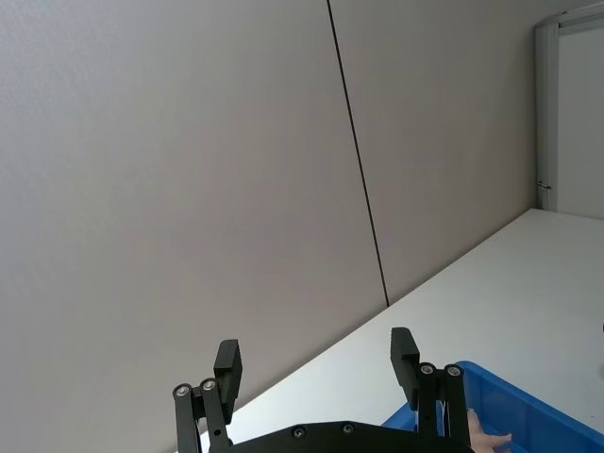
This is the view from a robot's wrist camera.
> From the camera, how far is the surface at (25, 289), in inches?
13.1 in or so.
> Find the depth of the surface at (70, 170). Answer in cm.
33.6 cm or so.
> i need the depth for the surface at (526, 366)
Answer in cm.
It's 44.0 cm away.
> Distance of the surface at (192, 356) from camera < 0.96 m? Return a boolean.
true
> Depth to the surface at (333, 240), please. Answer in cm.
I'd say 52.2 cm.
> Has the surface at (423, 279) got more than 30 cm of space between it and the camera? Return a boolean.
true
